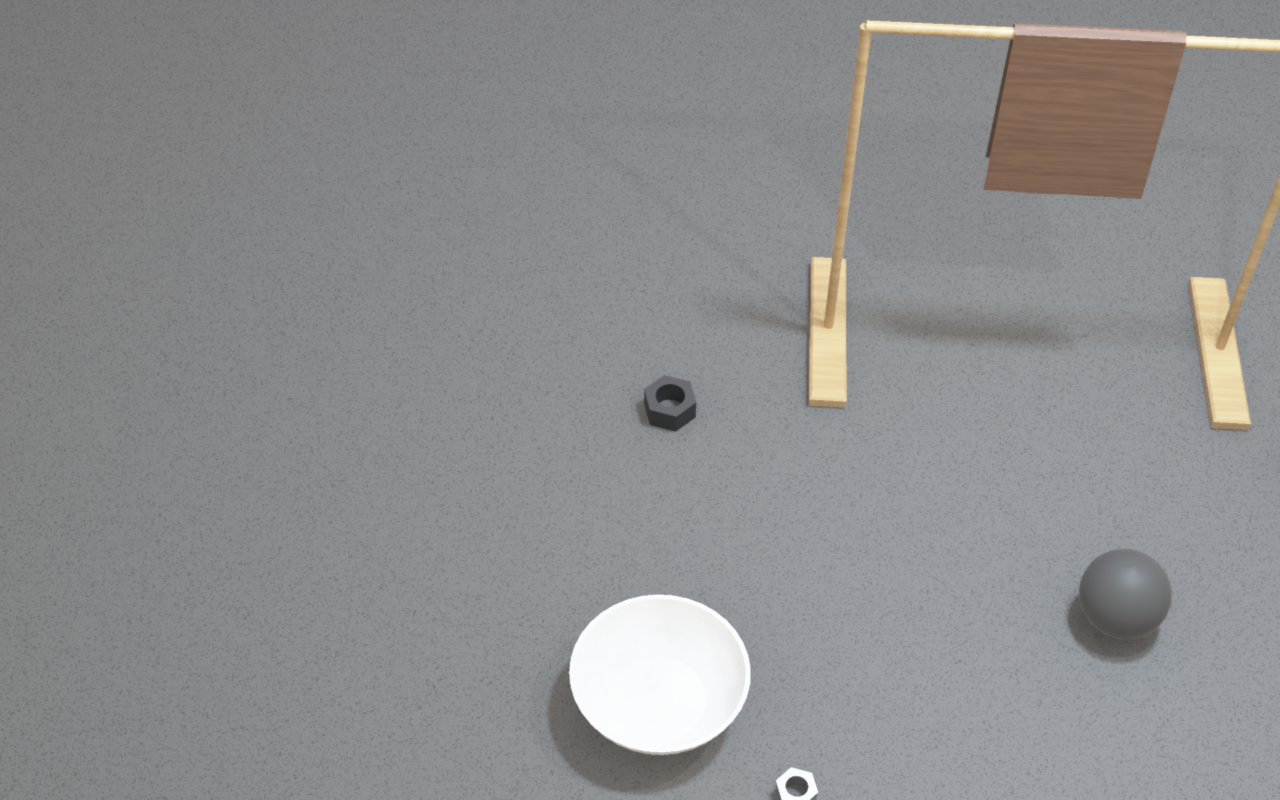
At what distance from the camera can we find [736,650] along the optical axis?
1.34m

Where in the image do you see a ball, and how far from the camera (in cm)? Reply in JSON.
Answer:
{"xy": [1125, 593], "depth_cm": 134.3}

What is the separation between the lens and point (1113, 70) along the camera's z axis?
1326mm

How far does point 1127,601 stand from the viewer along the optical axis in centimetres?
134.2

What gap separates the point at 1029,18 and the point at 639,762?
90.5cm

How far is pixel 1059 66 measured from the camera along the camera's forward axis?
132.6 cm

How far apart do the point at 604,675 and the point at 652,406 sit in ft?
0.81

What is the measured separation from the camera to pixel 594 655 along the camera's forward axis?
135.1 centimetres

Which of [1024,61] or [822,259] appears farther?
[822,259]

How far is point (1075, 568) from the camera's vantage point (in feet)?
4.69

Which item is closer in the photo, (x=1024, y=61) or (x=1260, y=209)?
(x=1024, y=61)

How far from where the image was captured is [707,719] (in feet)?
4.38

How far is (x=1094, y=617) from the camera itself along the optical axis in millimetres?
1362

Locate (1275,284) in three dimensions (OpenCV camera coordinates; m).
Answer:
(0.552, -0.100, 1.616)

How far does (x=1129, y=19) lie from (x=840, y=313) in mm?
509

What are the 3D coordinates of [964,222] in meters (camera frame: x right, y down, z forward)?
(0.290, -0.159, 1.662)

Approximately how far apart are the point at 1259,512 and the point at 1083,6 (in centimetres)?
61.9
